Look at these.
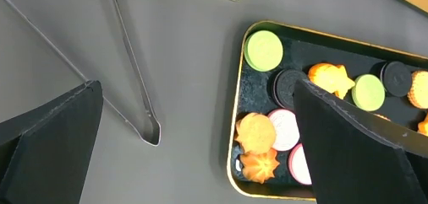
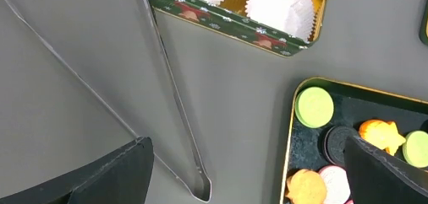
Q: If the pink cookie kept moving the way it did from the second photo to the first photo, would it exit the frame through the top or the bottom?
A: the top
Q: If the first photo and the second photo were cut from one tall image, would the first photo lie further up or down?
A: down
